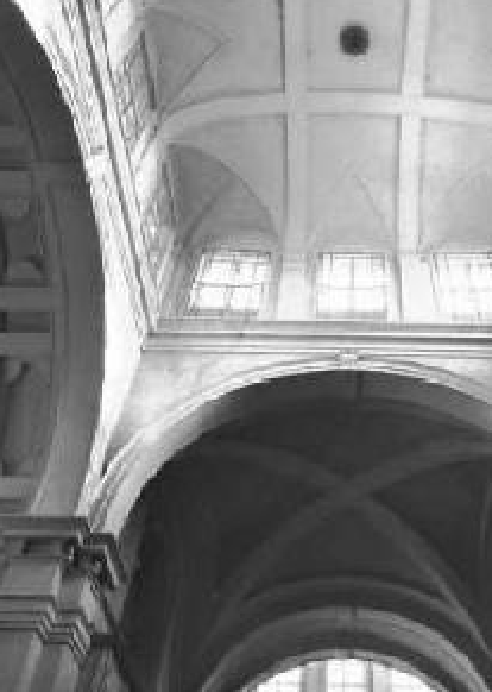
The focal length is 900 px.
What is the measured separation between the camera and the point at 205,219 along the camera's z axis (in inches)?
713

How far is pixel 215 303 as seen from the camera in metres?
16.9

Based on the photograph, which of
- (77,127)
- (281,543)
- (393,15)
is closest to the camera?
(77,127)

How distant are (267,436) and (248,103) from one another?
20.6 feet

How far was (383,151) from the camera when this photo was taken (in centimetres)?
1720

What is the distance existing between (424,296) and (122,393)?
237 inches

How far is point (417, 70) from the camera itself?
52.7 ft

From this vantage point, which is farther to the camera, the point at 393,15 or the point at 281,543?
the point at 281,543

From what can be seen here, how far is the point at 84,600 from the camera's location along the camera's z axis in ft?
36.4

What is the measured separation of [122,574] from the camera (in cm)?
1219

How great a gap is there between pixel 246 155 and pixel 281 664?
1160 cm

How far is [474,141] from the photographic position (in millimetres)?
16690

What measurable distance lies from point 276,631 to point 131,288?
31.6 ft

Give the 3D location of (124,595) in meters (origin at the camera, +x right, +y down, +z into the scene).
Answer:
(-1.97, 4.13, 15.02)

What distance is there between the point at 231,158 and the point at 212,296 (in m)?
2.68

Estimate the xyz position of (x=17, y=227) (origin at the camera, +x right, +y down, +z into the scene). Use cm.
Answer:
(-309, -162, 1285)

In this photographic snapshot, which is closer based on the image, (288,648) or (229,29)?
(229,29)

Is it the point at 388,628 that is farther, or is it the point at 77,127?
the point at 388,628

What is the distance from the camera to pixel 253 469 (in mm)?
18100

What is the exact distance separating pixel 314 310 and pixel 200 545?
5510 mm

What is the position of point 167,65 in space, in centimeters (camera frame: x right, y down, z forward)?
(-131, -482, 1595)

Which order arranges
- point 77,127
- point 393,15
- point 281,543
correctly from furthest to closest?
point 281,543 → point 393,15 → point 77,127

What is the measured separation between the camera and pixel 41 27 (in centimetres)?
1082
